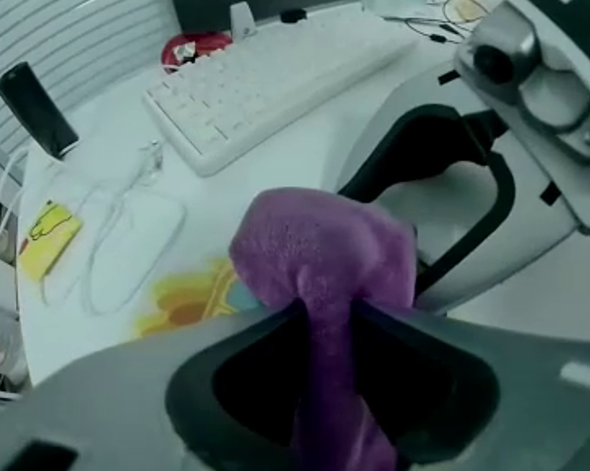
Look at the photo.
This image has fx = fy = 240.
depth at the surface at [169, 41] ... 27 cm.
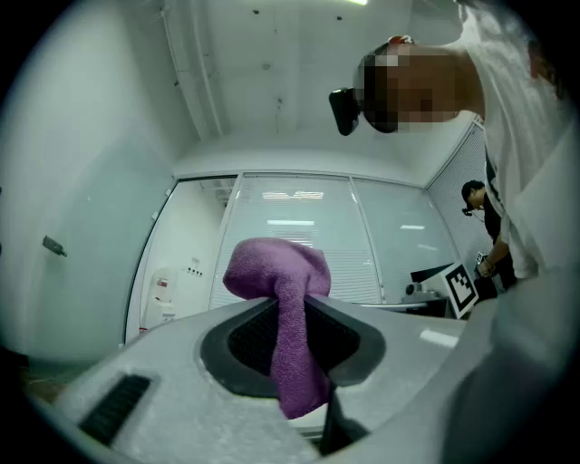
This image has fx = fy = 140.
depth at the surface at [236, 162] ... 155 cm.
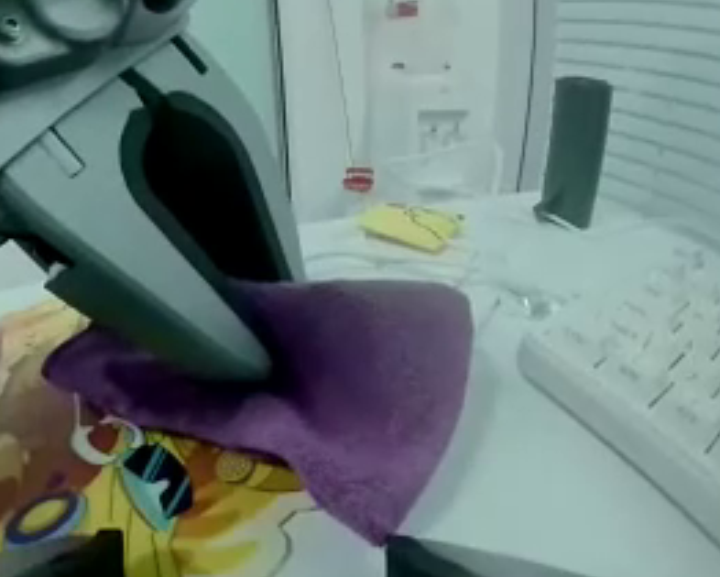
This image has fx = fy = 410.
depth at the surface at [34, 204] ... 8 cm.
